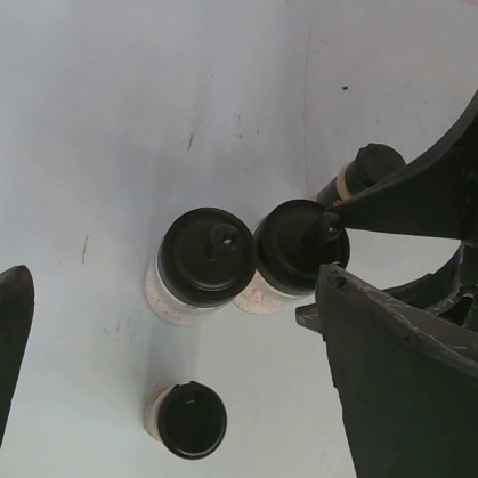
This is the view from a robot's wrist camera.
**Question:** Exceeds 40 millimeters in width: the black-lidded jar @ x=202, y=268? Return a boolean.
**Answer:** True

